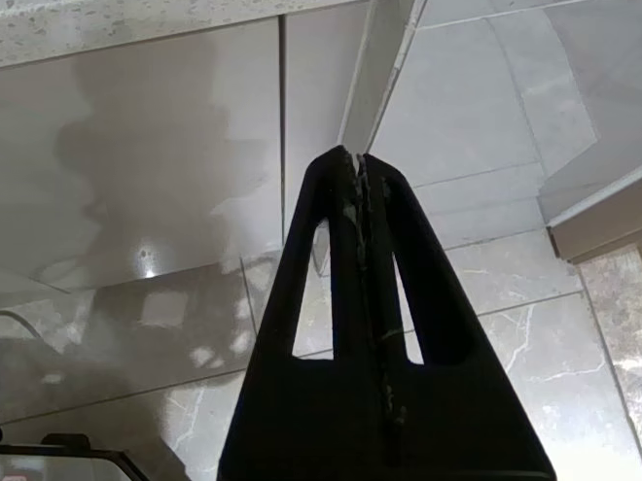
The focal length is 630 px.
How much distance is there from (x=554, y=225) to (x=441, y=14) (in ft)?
2.792

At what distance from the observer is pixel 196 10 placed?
0.929 ft

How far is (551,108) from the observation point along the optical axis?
1.814 feet

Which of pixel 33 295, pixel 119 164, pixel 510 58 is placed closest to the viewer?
pixel 510 58

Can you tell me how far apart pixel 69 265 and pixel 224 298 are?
0.315m

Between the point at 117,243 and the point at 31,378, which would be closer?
the point at 117,243

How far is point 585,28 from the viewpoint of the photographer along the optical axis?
0.410m

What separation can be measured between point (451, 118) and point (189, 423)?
2.557 ft

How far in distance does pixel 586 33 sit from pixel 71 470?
30.21 inches

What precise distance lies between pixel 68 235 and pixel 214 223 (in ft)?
0.615

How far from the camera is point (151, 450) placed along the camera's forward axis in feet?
3.541

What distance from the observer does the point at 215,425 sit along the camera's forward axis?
3.552ft

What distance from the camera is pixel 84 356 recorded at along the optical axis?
3.607ft

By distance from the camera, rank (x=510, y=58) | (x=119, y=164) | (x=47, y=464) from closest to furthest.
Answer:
(x=510, y=58) → (x=119, y=164) → (x=47, y=464)

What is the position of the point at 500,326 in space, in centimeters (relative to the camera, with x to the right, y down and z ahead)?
(30.8, 14.9, 110.2)

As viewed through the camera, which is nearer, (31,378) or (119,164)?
(119,164)

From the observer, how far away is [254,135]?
0.554 metres

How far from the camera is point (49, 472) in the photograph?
0.805m

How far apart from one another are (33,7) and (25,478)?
0.731m

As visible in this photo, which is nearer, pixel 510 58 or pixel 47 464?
pixel 510 58

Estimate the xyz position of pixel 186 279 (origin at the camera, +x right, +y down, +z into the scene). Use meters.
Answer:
(-0.245, 0.070, 1.126)

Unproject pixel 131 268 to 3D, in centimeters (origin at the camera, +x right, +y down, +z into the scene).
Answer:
(-30.2, 4.5, 98.6)

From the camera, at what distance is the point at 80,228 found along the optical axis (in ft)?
2.329
